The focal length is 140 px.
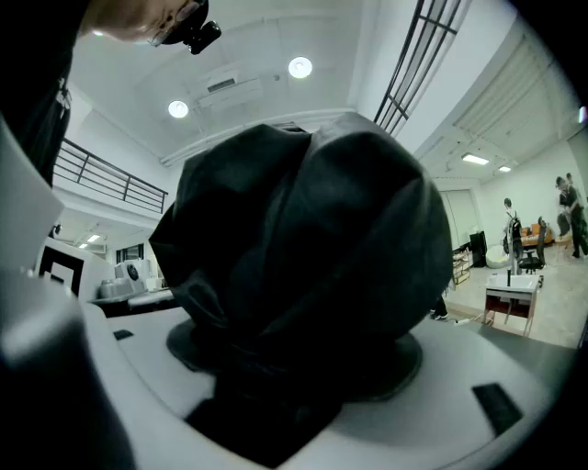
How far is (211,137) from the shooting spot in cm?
320.5

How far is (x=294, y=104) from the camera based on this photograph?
117.36 inches

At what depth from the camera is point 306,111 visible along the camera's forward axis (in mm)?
3042

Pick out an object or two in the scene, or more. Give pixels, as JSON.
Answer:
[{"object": "umbrella", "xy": [303, 258]}]

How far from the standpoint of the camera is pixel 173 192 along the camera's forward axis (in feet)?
11.799

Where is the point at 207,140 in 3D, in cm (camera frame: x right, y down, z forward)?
(-249.6, -268.2, 324.1)

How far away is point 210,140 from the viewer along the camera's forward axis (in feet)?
10.747

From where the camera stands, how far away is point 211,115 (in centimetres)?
294.9

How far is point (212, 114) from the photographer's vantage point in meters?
2.941

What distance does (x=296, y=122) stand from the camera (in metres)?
3.298
